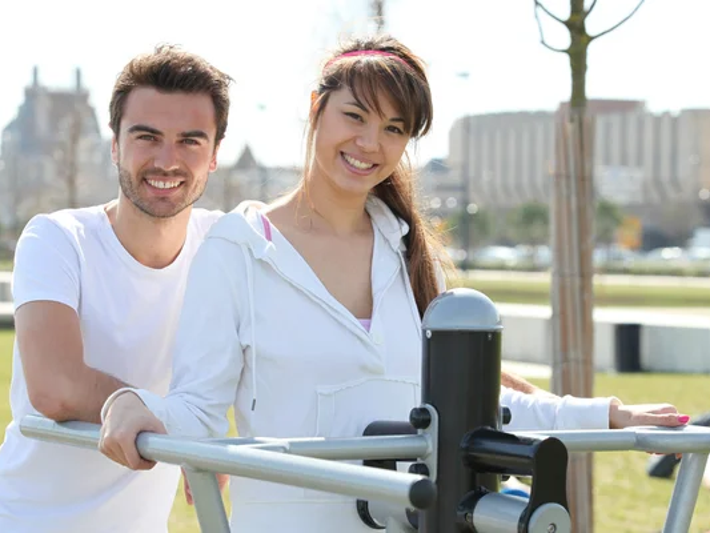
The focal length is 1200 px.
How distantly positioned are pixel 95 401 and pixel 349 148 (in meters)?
0.75

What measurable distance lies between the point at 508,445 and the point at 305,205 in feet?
3.02

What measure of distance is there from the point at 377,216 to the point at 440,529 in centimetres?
98

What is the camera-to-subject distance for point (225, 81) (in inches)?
116

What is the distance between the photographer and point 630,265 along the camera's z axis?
196 feet

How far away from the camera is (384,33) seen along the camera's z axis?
2.40 metres

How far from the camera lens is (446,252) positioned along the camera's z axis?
8.74 ft

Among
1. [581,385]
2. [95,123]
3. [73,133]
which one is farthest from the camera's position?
[95,123]

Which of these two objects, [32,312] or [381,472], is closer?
[381,472]

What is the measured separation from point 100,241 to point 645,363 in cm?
1250

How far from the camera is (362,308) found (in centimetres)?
234

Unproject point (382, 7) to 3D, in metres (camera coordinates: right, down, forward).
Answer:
(0.29, -2.65, 12.27)

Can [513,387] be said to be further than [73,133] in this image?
No

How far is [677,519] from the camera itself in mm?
1942

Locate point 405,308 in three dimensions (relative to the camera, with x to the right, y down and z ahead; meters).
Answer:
(0.10, 0.08, 2.39)

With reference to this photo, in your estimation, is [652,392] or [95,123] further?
[95,123]

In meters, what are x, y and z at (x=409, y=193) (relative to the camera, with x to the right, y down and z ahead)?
(0.12, -0.16, 2.63)

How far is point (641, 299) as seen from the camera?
31.5m

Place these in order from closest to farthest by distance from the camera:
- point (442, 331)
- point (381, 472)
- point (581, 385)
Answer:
point (381, 472) → point (442, 331) → point (581, 385)

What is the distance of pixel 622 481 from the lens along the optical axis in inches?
305

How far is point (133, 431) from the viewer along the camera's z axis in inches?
69.8

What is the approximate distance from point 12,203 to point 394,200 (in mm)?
73164

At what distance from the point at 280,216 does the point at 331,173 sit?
0.47ft
